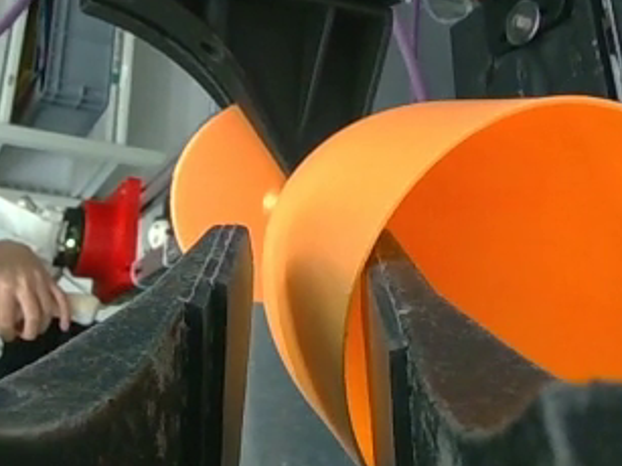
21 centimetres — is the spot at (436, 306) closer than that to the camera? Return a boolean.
True

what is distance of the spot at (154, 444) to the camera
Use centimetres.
Roughly 7.5 centimetres.

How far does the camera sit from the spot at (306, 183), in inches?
Roughly 6.3 inches.

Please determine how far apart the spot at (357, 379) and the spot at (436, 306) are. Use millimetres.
Roughly 50 millimetres.

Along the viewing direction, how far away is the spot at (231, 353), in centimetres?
Roughly 12.1 centimetres.

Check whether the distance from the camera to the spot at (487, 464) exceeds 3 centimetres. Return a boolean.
True

